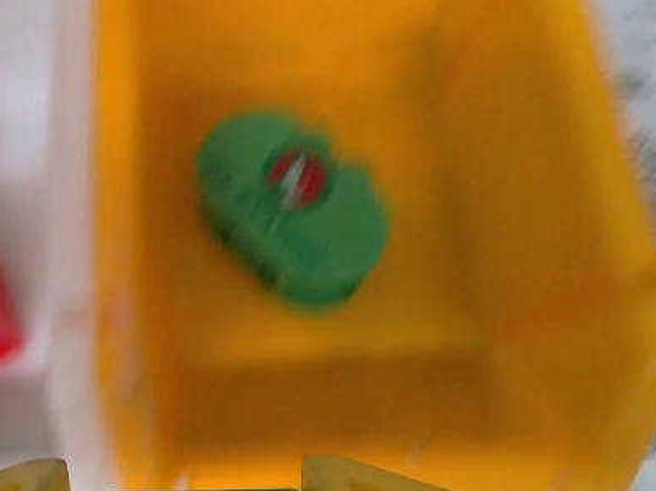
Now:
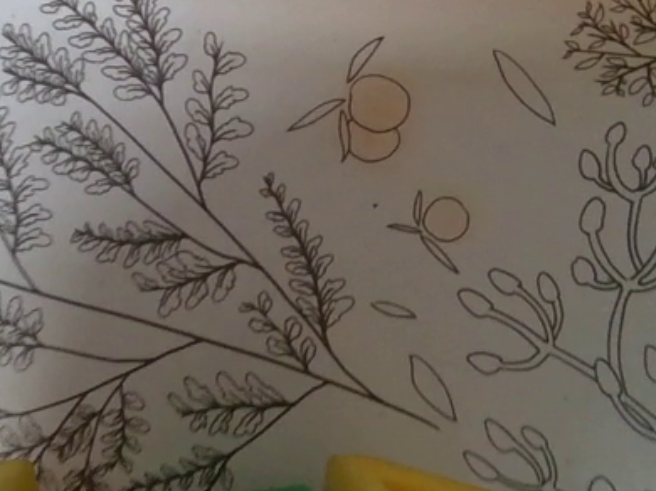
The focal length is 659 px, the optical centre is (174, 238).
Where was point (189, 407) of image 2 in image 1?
out of view
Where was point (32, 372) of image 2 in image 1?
out of view
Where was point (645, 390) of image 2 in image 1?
out of view
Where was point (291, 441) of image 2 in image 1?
out of view
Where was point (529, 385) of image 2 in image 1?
out of view
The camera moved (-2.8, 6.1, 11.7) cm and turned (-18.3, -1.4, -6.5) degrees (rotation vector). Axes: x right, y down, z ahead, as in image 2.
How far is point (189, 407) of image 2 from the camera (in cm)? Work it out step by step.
Same point in image 1: out of view, so can't triangulate
Estimated depth ≈ 10.3 cm
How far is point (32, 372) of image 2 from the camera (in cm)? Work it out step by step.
Same point in image 1: out of view, so can't triangulate
Estimated depth ≈ 10.5 cm
